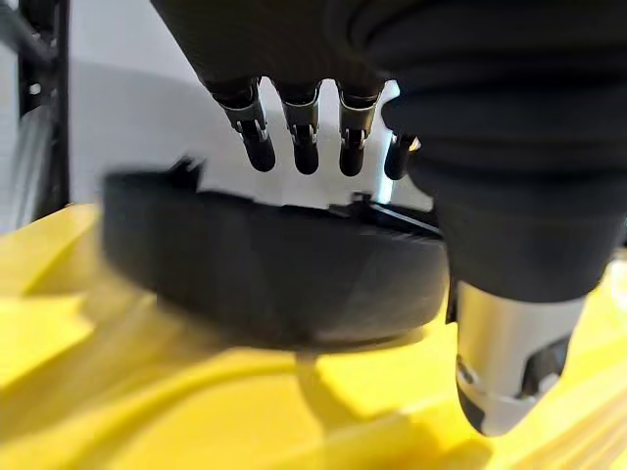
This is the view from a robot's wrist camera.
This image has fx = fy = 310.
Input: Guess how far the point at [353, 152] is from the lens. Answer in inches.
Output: 7.6in
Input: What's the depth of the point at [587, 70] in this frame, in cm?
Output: 4.2cm
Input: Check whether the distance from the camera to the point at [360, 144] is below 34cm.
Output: Yes
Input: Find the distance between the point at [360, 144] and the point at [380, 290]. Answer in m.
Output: 0.093m
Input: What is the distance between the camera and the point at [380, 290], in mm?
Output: 144mm
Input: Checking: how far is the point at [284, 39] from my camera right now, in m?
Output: 0.072m
